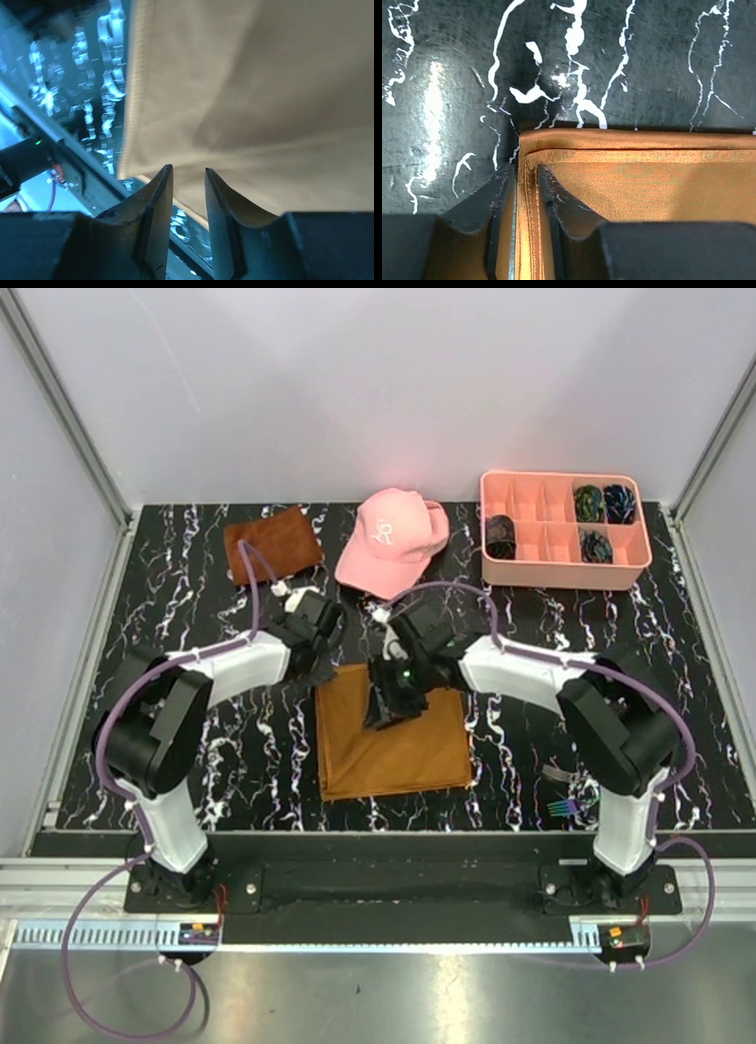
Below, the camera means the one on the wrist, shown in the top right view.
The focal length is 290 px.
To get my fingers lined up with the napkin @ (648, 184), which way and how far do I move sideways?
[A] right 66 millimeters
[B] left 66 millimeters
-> [A] right 66 millimeters
